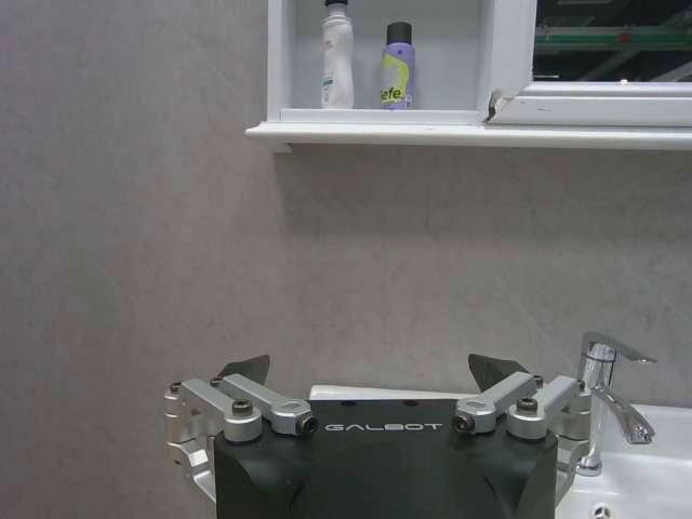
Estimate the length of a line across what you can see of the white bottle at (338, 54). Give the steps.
True span ≈ 3.5 cm
Endpoints: (324, 54), (351, 54)
Span in the image = 351 − 324 = 27 px
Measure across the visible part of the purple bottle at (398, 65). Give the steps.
True span ≈ 4.2 cm
Endpoints: (382, 65), (414, 66)
Span in the image = √((414 − 382)² + (66 − 65)²) = 32 px
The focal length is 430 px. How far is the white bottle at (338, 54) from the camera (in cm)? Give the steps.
Distance from the camera = focal length × true span ÷ span in the image = 430 × 3.5 ÷ 27 = 55.7 cm
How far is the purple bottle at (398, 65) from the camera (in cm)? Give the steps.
Distance from the camera = focal length × true span ÷ span in the image = 430 × 4.2 ÷ 32 = 56.4 cm
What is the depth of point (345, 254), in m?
0.642
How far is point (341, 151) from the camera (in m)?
0.624
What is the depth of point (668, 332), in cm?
61.0
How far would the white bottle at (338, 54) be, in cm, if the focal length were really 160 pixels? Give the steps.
Distance from the camera = focal length × true span ÷ span in the image = 160 × 3.5 ÷ 27 = 20.7 cm
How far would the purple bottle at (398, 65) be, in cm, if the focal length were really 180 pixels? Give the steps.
Distance from the camera = focal length × true span ÷ span in the image = 180 × 4.2 ÷ 32 = 23.6 cm
